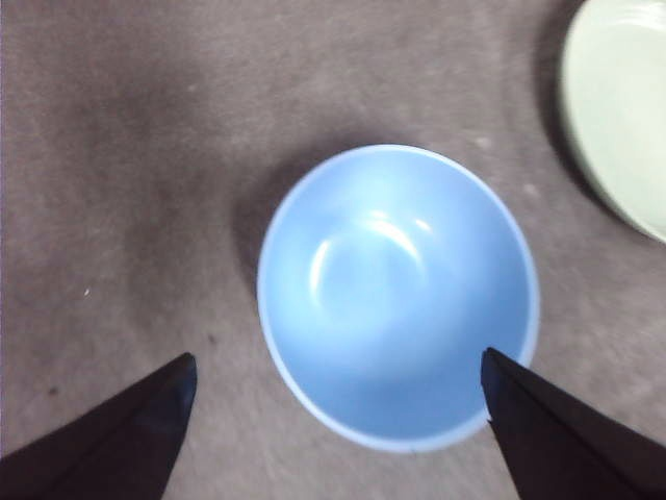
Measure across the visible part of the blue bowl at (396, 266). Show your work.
True size: about 13.8 cm
Edges: (311, 411), (480, 180)
Size in the image = sqrt((480 - 311)^2 + (411 - 180)^2) = 286 px
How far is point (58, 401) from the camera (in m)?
0.222
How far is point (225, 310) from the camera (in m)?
0.248
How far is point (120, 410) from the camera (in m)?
0.091
